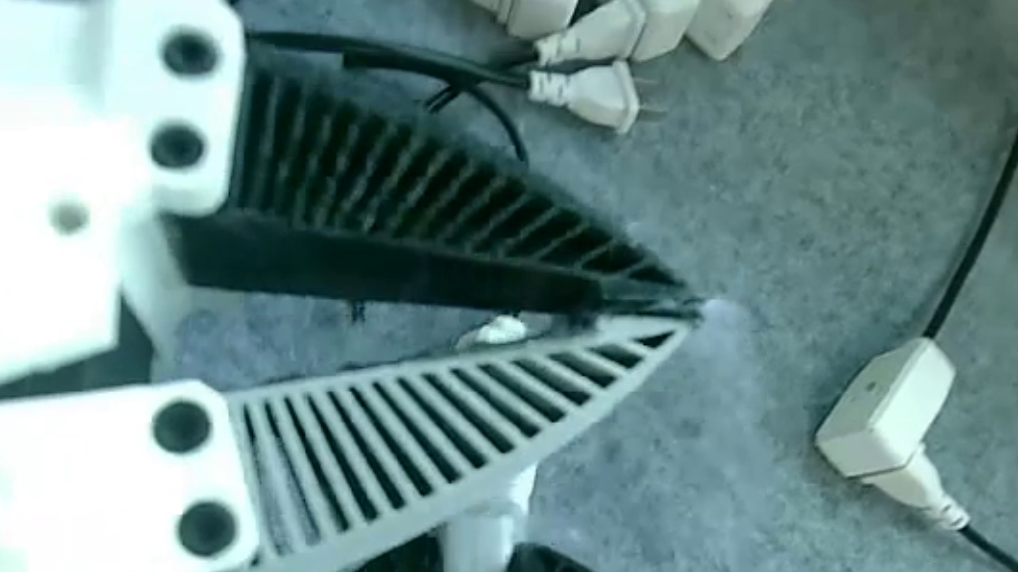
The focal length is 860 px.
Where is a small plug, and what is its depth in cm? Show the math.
Pixel: (607, 31)
Edges: (560, 63), (644, 12)
Size in pixels = sqrt((644 - 560)^2 + (63 - 12)^2) = 98 px
Actual size ≈ 3.3 cm
Depth = focal length * actual size / size in pixels = 860 * 3.3 / 98 = 29.0 cm
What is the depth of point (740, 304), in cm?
31.1
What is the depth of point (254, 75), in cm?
10.5
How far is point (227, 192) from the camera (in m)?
0.103
